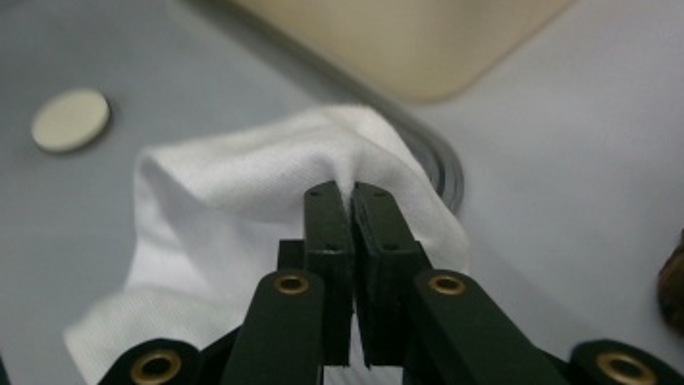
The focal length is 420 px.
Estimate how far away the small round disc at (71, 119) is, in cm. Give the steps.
Actual span ≈ 3.4 cm
Endpoints: (36, 137), (106, 102)
Span in pixels = sqrt((106 - 36)^2 + (137 - 102)^2) = 78 px
Depth = focal length * actual span / span in pixels = 420 * 3.4 / 78 = 18.3 cm
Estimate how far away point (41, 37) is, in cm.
24.0
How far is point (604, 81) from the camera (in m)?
0.172
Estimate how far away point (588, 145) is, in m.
0.156
